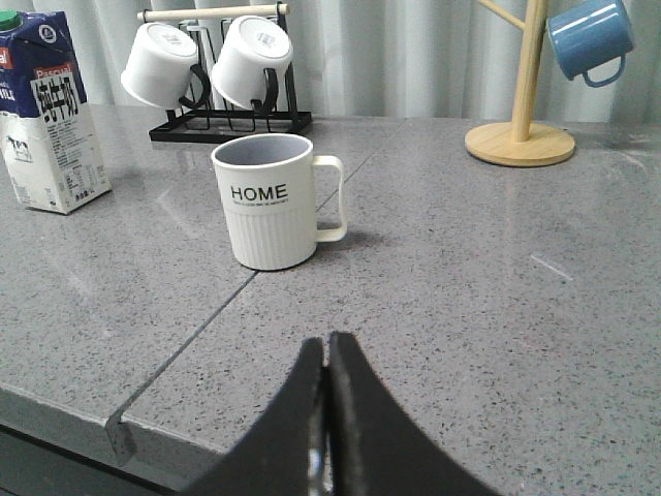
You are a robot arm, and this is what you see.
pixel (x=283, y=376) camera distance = 12.9 inches.
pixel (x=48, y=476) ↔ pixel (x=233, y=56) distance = 19.4 inches.
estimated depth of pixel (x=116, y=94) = 40.8 inches.
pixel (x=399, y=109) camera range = 32.0 inches.
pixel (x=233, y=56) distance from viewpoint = 25.2 inches.
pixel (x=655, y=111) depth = 27.6 inches.
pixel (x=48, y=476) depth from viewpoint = 13.3 inches.
